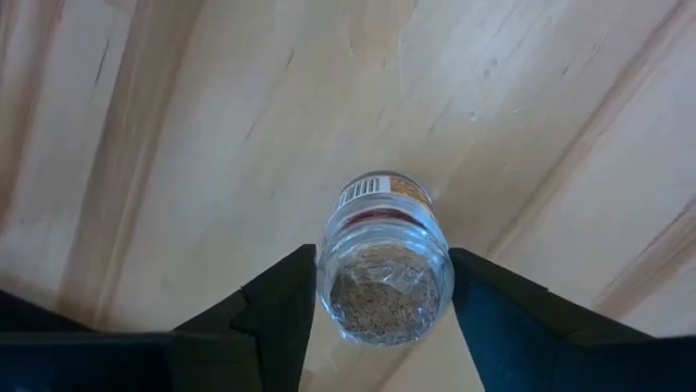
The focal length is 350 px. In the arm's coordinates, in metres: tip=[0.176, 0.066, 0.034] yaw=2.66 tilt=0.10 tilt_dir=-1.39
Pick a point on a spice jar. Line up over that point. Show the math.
Spice jar: at (385, 279)
Where the gripper would land: (383, 260)
Offset right in the picture ~ 0.000 m
Offset up in the picture ~ 0.004 m
Picture right, in the arm's axes = (cos(yaw), sin(yaw)) = (cos(2.66), sin(2.66)) = (-0.886, 0.463)
Picture up, in the arm's axes = (-sin(yaw), cos(yaw)) = (-0.463, -0.886)
Move = offset right * picture right + offset up * picture up = 0.000 * (-0.886, 0.463) + 0.004 * (-0.463, -0.886) = (-0.002, -0.004) m
Target = tip + move = (0.176, 0.066) + (-0.002, -0.004) = (0.174, 0.062) m
Length of the move = sqrt((-0.002)**2 + (-0.004)**2) = 0.004 m
Lined up to begin with (within 0.02 m)? 0.004 < 0.02, so yes
